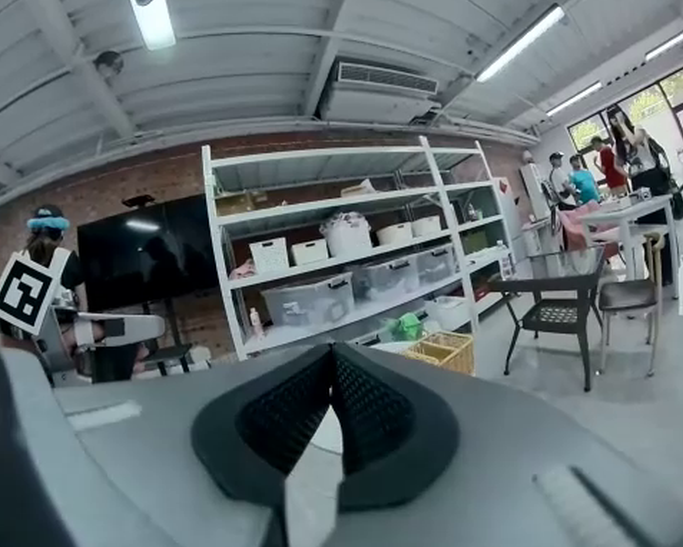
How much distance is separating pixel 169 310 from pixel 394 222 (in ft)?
7.368

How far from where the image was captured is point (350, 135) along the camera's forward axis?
7.150ft

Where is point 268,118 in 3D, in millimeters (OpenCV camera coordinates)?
(-723, -1518, 1739)

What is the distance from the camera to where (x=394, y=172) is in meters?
2.251

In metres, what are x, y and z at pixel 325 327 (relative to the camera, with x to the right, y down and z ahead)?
(-0.097, 0.337, 1.354)

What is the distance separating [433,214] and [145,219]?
2.804 metres

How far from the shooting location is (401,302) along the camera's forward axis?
1590 millimetres

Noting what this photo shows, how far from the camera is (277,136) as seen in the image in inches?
75.41

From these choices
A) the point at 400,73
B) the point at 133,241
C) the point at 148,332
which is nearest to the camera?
the point at 148,332

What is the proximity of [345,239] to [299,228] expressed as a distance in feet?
2.183

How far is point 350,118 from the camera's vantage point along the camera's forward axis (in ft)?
6.545

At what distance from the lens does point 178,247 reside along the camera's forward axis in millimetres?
1243

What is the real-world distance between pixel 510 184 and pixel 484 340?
3.147m

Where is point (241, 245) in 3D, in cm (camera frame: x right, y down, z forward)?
(-87.5, -22.9, 177.2)

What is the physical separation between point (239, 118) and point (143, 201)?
54.87 inches

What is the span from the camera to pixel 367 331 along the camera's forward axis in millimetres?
1733

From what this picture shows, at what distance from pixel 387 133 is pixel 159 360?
124.80 inches

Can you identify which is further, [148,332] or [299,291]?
[299,291]

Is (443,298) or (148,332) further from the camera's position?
(443,298)

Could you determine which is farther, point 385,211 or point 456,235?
point 385,211

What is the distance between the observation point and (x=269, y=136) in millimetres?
1890

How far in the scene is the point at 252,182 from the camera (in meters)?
1.660

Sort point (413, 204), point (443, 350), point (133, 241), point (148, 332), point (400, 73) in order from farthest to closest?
point (413, 204)
point (400, 73)
point (133, 241)
point (443, 350)
point (148, 332)
